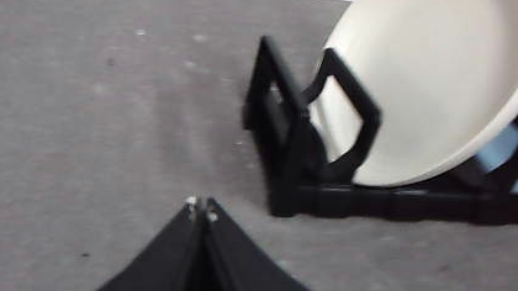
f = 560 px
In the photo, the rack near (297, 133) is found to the right of the gripper.
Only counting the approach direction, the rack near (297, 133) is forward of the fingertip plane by 20.7 cm.
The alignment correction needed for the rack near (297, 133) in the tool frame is 5.7 cm to the right and 6.5 cm down.
